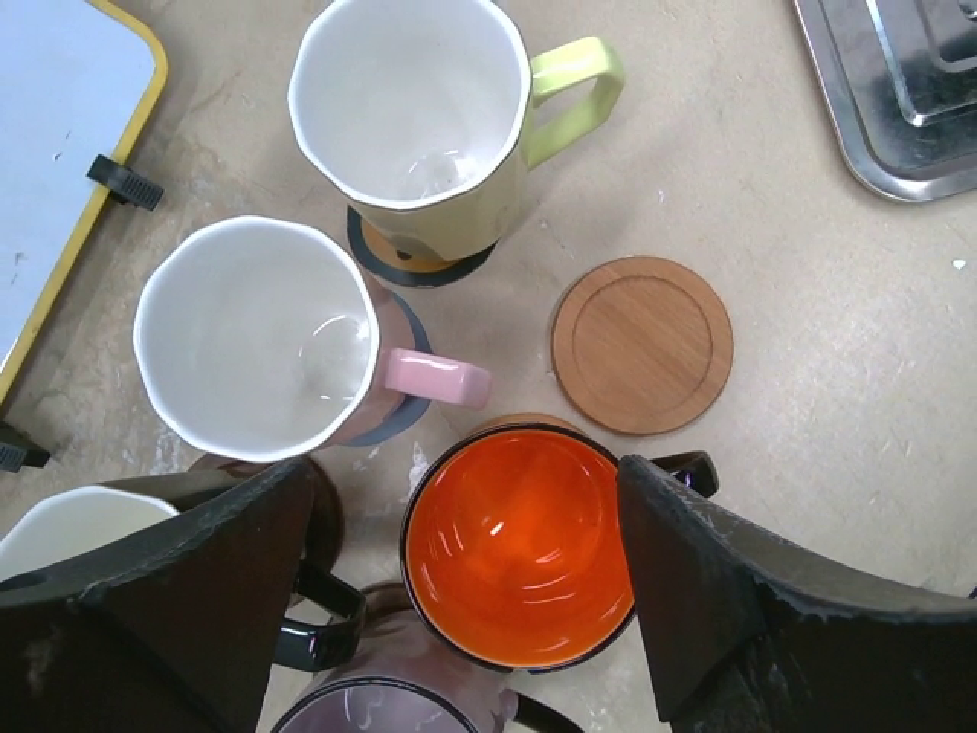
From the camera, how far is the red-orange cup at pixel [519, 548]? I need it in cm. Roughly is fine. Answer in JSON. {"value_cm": 29}
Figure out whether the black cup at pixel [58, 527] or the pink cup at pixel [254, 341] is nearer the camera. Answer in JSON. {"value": "black cup"}
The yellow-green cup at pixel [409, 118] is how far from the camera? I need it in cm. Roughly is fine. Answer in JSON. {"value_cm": 26}
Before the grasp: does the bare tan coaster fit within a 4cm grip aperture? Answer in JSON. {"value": false}
